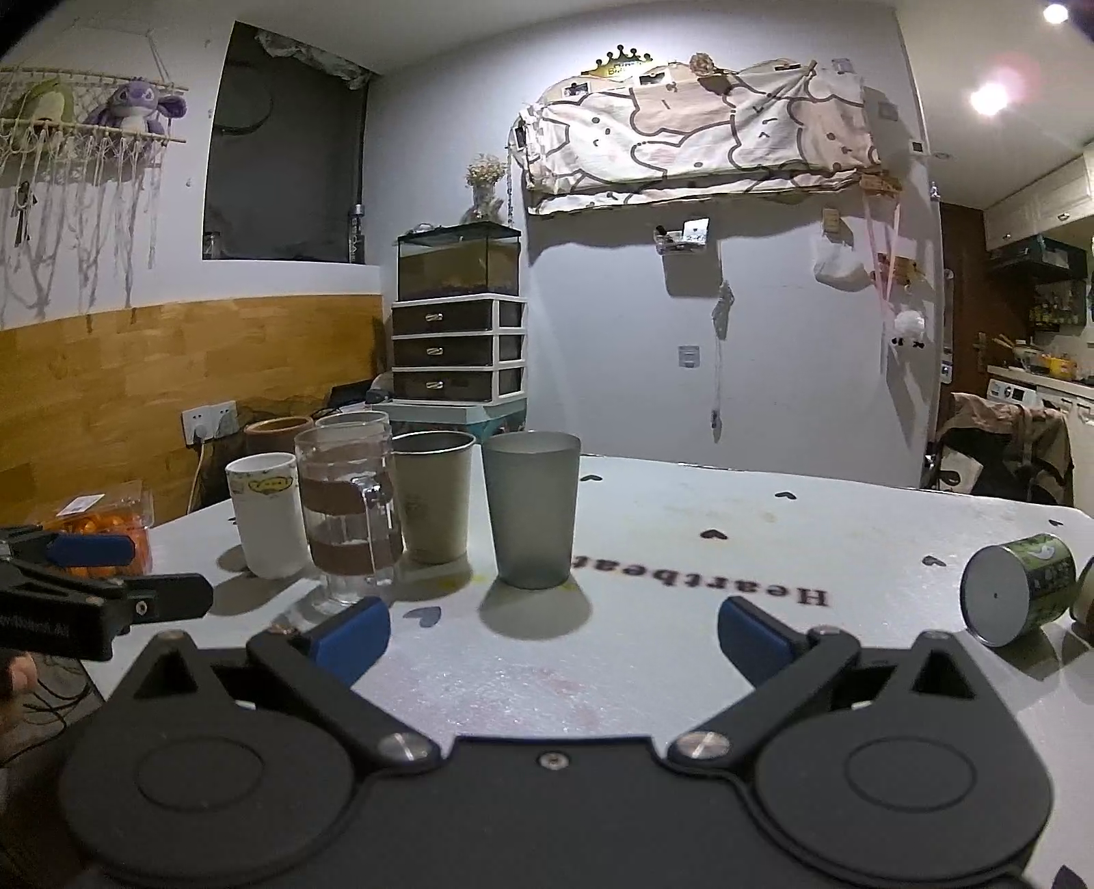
Prompt: Horizontally in the camera view, the space between the white cup at [264, 483] and the grey tumbler at [530, 470] lies on which side of the white cup at [264, 483], left or right?
Response: right

Prompt: Were the wrist camera rolled upside down about its lens axis, would the white cup at [264, 483] show up to the left or right of the grey tumbler at [530, 470]?
Response: right

